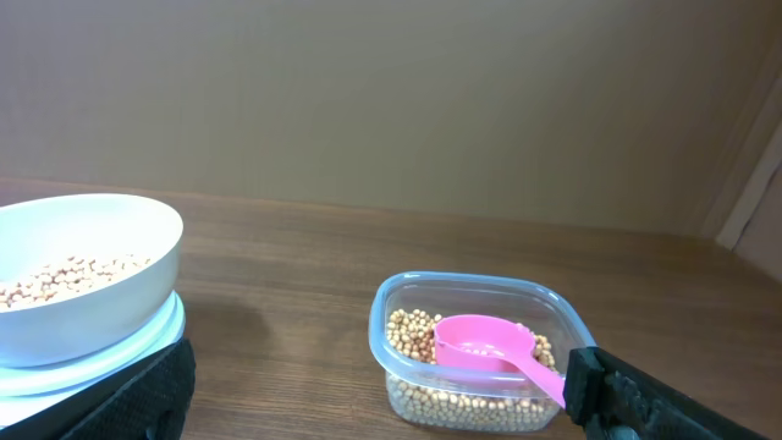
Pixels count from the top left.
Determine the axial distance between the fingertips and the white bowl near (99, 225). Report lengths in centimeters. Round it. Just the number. 25
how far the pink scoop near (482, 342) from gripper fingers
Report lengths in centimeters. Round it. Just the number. 25
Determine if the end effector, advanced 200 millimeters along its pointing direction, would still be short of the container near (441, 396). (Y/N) N
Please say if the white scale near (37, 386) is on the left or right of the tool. left
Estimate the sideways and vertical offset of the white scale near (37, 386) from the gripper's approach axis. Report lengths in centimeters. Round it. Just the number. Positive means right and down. (-22, 13)
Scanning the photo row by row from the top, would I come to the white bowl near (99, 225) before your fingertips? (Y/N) Y
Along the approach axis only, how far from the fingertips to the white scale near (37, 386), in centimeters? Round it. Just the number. 11
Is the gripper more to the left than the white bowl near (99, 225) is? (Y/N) N
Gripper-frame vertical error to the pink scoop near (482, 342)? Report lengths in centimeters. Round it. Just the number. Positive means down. 15
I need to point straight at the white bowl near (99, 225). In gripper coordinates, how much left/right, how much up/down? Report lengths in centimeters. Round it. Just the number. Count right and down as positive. (-26, 8)
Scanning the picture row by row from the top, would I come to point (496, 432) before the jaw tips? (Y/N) N
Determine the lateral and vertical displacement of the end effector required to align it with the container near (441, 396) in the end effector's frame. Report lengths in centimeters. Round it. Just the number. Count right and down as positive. (4, 15)
